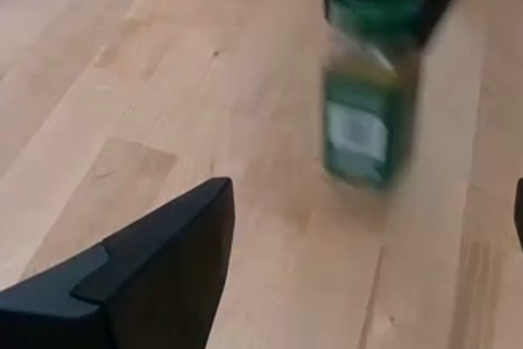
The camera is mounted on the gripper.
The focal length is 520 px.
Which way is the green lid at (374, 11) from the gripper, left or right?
Right.
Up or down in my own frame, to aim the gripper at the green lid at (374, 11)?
Up.
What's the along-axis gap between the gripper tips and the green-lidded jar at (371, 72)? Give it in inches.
About 5.5 inches.
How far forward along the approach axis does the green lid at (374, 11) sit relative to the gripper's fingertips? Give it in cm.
About 13.8 centimeters.
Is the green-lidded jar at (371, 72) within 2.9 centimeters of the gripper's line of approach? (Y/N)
Y.
